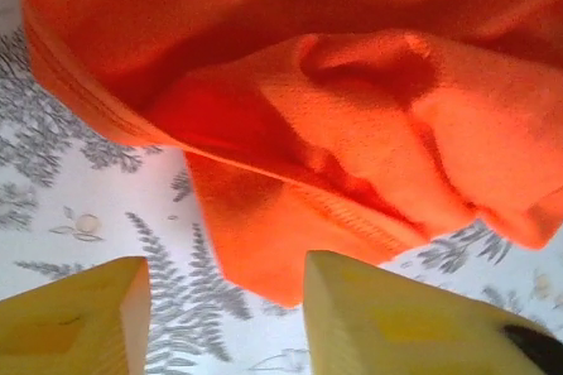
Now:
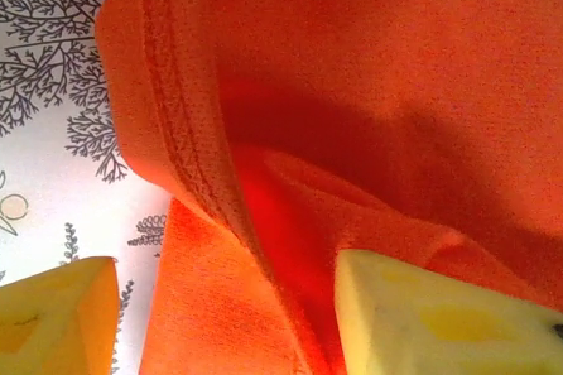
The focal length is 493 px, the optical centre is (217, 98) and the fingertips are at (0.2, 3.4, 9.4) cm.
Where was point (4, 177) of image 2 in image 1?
[69, 209]
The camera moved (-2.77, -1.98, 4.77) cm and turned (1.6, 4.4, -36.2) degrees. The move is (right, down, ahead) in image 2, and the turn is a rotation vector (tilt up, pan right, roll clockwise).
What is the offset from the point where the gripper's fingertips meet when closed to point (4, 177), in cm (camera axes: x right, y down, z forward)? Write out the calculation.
In image 1: (69, 209)
Lens distortion: small
Corrected for the turn = (69, 209) rotated by (-1.6, -4.4, 36.2) degrees = (-15, 101)
Disparity in y = 101 − 177 = -76 px
Pixels from centre = 101 − 98 = 3 px
Depth = (focal length × move down − pixels from centre × move ahead) ÷ disparity = (493 × (-1.98) − 3 × 4.77) ÷ (-76) = (-976.14 − 14.31) ÷ (-76) = -990.45 ÷ (-76) = 13.0 cm
Right of the camera = (x − centre x) × depth ÷ focal length = (4 − 217) × 13.0 ÷ 493 = -5.6 cm
Down from the camera = (y − centre y) × depth ÷ focal length = (177 − 98) × 13.0 ÷ 493 = 2.1 cm
Offset = (right, down, depth) − fingertips = (-5.6, 2.1, 13.0) − (0.2, 3.4, 9.4) = (-5.8, -1.3, 3.6) cm
Would closing now pinch that exact spot? no
